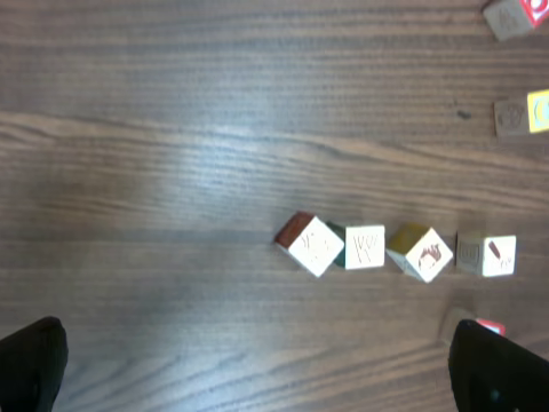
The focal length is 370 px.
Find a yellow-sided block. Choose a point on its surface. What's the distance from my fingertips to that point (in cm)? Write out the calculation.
Where the fingertips would meet: at (249, 338), depth ≈ 9.5 cm
Yellow-sided block: at (542, 103), depth ≈ 28.3 cm
Ahead = object depth - fingertip depth = 28.3 - 9.5 = 18.8 cm
Right of the fingertips ≈ 22.4 cm
Down from the fingertips ≈ -11.3 cm
Straight-line distance = √(ahead² + right² + down²) = √(18.8² + 22.4² + (-11.3)²) = 31.4 cm
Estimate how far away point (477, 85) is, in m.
0.303
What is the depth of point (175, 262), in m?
0.258
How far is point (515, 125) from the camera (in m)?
0.294
